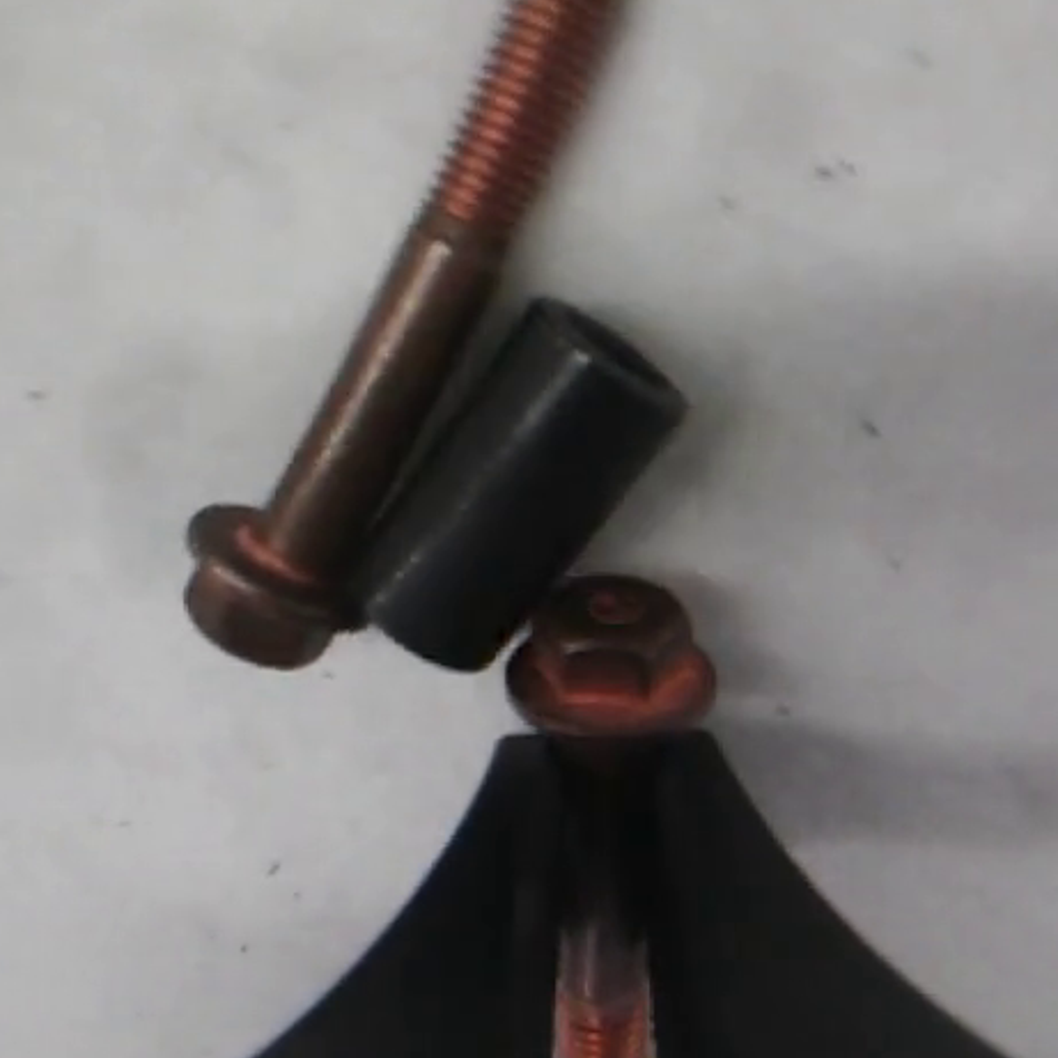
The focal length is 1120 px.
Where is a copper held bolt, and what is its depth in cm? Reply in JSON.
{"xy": [611, 659], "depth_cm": 10.4}
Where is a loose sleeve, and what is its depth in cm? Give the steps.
Location: (519, 485)
Endpoints: (405, 648), (620, 340)
Span in the image = √((620 − 405)² + (648 − 340)²) = 376 px
True span ≈ 3.5 cm
Depth = focal length × true span ÷ span in the image = 1120 × 3.5 ÷ 376 = 10.4 cm
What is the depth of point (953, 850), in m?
0.130
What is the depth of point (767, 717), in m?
0.127
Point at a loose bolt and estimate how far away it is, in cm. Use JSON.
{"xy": [393, 359], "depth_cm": 10.5}
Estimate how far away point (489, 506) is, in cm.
10.1
